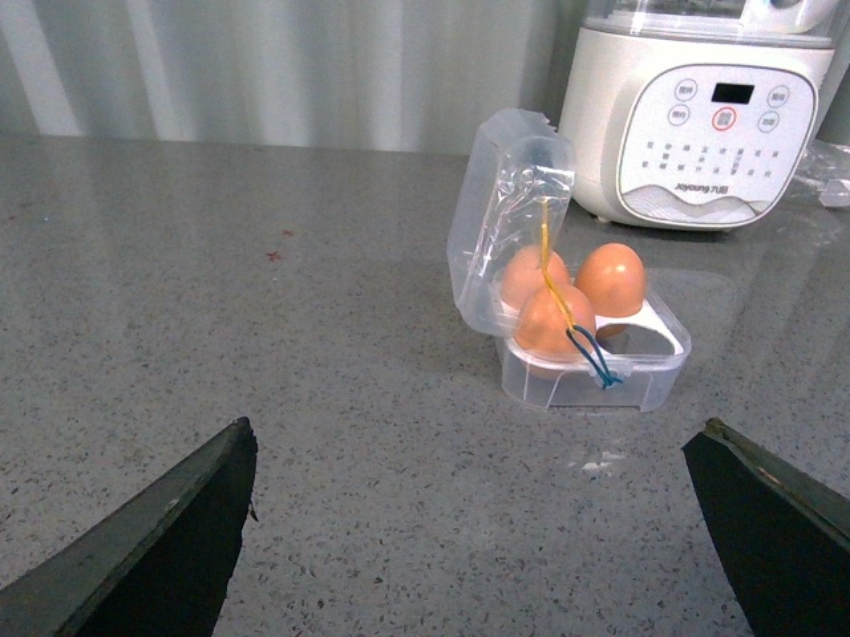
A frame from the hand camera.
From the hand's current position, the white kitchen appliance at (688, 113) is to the right.
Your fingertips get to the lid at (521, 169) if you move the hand 3.1 centimetres right, 1.7 centimetres up and 14.4 centimetres forward.
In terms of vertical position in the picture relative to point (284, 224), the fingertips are further down.
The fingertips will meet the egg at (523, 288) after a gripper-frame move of 4.1 centimetres right, 4.7 centimetres down and 16.3 centimetres forward.
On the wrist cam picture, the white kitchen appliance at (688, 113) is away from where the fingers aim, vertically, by 0.6 centimetres up.
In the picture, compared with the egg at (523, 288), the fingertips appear lower.
